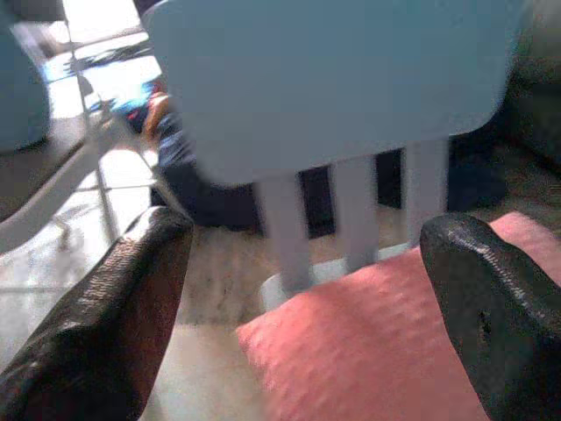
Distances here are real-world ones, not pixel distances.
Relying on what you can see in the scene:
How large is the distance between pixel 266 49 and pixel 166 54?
8.7 cm

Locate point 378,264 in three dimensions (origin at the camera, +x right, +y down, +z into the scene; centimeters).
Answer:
(10.8, 6.0, 40.8)

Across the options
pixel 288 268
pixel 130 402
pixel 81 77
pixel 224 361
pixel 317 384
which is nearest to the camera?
pixel 130 402

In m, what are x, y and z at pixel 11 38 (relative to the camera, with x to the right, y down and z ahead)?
(-0.433, -0.277, 0.562)

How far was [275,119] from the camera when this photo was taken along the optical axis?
1.165 feet

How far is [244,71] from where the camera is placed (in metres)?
0.326

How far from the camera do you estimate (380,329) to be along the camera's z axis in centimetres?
33.0

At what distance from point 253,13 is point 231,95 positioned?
0.237 ft

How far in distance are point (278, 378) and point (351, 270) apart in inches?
7.66

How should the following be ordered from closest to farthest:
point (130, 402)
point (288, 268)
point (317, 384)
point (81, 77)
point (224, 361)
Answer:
point (130, 402)
point (317, 384)
point (288, 268)
point (81, 77)
point (224, 361)

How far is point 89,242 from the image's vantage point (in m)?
0.973

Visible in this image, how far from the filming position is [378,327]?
332mm

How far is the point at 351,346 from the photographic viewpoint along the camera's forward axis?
32.3 cm

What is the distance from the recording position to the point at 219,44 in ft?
1.022

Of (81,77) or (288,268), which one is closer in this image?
(288,268)

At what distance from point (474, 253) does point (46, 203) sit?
1.960 ft

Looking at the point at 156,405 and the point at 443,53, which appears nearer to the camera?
the point at 443,53

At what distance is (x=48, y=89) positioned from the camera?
2.030 ft

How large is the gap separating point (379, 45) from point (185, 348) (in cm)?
68.2

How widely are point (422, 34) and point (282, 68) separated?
137 millimetres

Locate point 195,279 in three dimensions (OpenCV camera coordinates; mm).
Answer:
(-216, 165, 873)

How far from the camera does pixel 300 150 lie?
0.377 m

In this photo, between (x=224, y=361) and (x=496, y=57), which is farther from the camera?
(x=224, y=361)
